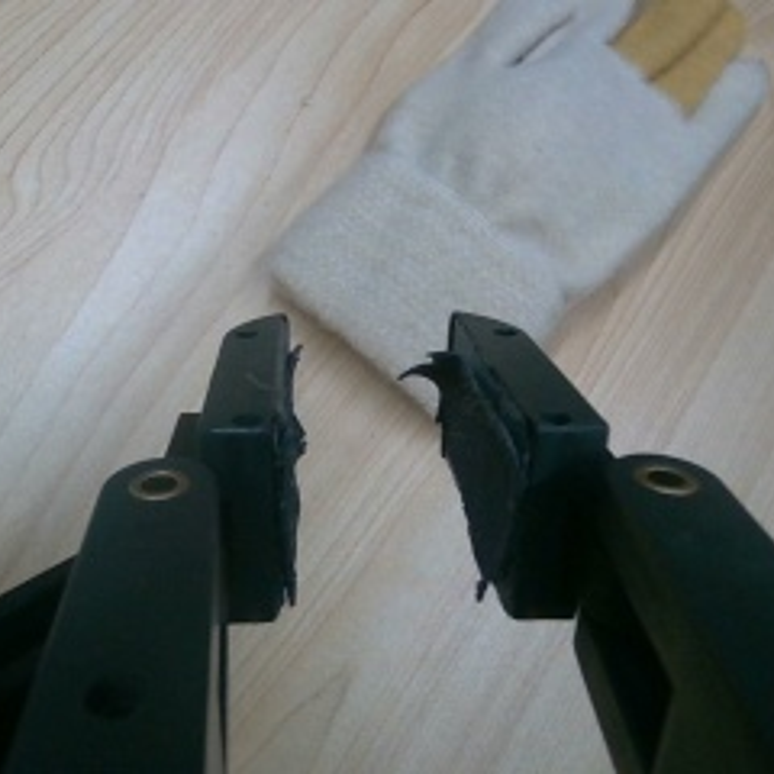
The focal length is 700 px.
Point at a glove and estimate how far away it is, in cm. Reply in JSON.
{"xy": [536, 156], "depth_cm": 19.7}
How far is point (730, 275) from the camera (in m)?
0.22
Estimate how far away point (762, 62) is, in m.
0.25
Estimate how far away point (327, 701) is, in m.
0.16
